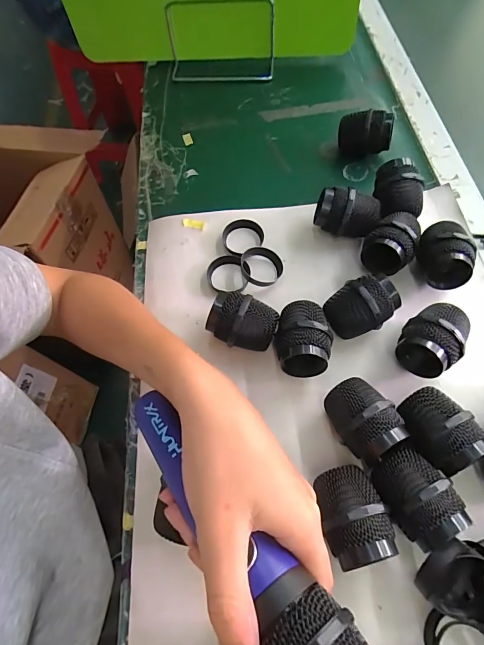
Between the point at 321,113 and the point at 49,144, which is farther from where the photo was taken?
the point at 49,144

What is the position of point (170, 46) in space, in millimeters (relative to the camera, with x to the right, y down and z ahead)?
(-138, -538, 712)

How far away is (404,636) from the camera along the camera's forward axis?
9.59 inches

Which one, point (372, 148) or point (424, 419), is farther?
point (372, 148)

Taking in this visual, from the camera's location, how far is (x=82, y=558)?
0.340 meters

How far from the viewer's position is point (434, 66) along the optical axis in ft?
2.953

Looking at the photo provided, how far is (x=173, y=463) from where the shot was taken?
0.228 metres

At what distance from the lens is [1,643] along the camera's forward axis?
292mm

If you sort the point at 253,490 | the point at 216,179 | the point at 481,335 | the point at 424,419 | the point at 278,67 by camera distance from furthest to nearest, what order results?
1. the point at 278,67
2. the point at 216,179
3. the point at 481,335
4. the point at 424,419
5. the point at 253,490

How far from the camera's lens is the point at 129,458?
0.309m

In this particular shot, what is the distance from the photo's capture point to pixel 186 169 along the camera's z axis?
0.470m

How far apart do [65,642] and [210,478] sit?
0.290 m

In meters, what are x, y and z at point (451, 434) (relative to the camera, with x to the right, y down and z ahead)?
(0.146, 0.078, 0.254)

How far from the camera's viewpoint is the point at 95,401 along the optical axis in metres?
1.099

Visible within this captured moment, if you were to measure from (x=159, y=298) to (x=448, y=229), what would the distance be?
11.10 inches

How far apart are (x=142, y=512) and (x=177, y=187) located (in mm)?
355

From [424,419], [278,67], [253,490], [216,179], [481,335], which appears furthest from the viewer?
[278,67]

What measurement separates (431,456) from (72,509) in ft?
0.983

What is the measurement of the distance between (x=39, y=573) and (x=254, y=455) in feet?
0.934

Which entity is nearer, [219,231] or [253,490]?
[253,490]

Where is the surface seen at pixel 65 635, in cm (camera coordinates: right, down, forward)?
(-15.9, 28.2, 33.0)

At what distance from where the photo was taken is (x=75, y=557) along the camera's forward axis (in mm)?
340
